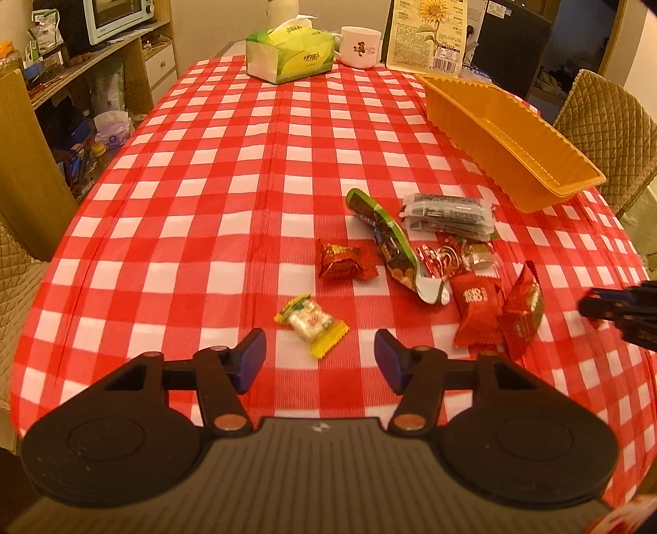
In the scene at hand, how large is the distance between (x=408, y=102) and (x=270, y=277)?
0.40 meters

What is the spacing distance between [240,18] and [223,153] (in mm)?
1135

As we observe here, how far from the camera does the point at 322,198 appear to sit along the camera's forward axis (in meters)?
0.29

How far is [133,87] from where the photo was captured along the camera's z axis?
87.8 centimetres

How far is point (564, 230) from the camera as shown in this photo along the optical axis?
0.30 m

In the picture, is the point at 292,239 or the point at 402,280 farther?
the point at 292,239

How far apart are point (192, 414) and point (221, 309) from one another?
0.08 meters

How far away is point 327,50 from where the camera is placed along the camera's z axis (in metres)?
0.47

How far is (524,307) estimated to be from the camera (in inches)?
7.44

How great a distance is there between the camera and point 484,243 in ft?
0.85

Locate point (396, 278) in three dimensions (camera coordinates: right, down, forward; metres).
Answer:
(0.058, 0.014, 0.230)

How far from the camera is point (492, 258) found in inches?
9.79

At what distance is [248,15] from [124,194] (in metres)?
1.18

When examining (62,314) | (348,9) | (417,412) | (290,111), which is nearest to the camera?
(417,412)

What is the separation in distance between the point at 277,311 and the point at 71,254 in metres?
0.22

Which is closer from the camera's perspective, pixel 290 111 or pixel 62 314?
pixel 62 314

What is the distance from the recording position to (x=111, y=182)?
291mm

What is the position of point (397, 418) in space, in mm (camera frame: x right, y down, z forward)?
(17, 36, 61)

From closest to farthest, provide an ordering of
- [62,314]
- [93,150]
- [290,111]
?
[62,314], [290,111], [93,150]

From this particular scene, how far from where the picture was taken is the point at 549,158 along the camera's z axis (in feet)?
1.23

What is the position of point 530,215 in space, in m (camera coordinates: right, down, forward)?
(0.259, -0.056, 0.311)

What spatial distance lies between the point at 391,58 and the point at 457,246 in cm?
53.4
